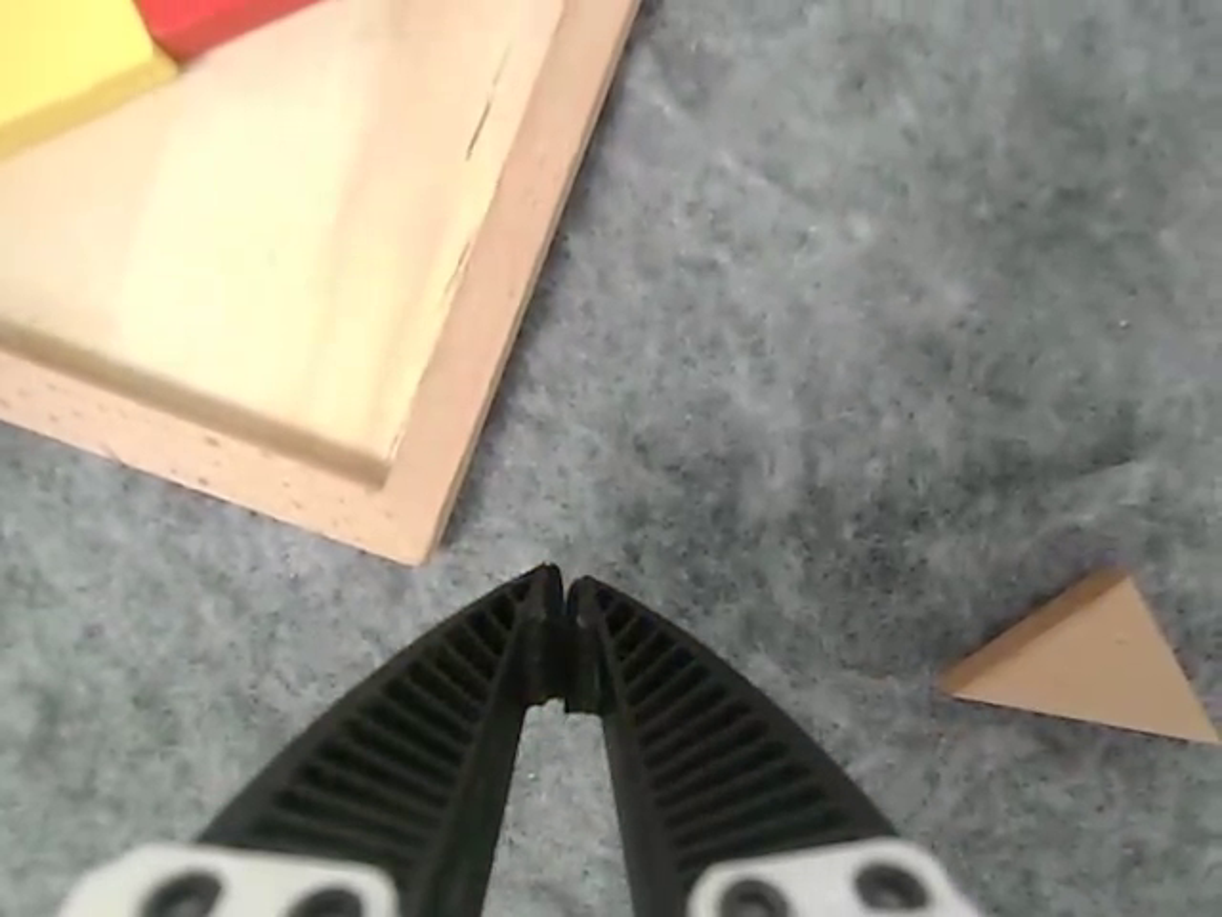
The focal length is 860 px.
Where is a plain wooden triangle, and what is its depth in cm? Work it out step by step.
Location: (1087, 658)
Edge pixels: (1078, 719), (1106, 569)
Size in the image = √((1106 - 1078)² + (719 - 569)²) = 153 px
Physical size ≈ 2.4 cm
Depth = focal length × physical size / size in the image = 860 × 2.4 / 153 = 13.5 cm
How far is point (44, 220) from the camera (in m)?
0.14
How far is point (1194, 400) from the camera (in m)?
0.14
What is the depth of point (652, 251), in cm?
14.0
